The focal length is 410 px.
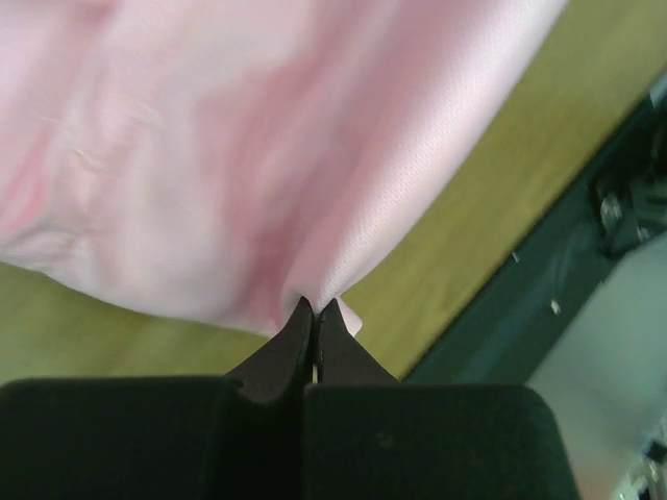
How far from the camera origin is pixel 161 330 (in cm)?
18.0

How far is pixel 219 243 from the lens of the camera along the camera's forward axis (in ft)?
0.584

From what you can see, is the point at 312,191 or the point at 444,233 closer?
the point at 312,191

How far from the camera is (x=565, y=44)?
10.91 inches

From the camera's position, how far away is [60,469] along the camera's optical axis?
1.17 inches

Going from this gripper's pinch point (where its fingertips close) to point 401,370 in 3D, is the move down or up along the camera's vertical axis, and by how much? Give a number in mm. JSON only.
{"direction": "down", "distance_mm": 58}

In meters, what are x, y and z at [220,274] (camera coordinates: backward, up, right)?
(-0.182, -0.009, -0.052)

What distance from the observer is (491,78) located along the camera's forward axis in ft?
0.433

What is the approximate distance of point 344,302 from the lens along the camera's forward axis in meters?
0.228

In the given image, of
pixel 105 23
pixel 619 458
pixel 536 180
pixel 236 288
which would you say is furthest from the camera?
pixel 619 458

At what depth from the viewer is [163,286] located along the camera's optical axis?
6.72 inches

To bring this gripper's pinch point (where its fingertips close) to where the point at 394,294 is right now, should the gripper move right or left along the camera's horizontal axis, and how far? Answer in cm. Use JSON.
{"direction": "right", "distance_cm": 4.2}

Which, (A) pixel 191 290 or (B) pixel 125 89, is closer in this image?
(B) pixel 125 89

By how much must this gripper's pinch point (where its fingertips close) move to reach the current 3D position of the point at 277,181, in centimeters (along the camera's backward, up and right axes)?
(-3.3, 5.1, -2.0)

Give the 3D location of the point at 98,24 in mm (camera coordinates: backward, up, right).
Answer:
(-135, 77, -80)

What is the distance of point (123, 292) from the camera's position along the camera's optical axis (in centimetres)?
16.3

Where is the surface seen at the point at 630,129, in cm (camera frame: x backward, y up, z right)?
(-34.9, 10.8, 25.4)

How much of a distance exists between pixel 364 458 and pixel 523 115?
0.960 ft

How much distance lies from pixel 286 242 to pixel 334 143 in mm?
49

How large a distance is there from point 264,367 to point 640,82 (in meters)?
0.410

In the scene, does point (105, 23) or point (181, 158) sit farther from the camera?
point (181, 158)

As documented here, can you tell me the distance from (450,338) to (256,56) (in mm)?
219

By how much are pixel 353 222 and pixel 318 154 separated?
6.2 centimetres

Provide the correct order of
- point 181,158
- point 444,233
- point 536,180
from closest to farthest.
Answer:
point 181,158
point 444,233
point 536,180

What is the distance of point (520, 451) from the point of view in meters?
0.030

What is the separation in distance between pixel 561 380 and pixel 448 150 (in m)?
0.356

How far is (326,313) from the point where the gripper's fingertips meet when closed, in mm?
23
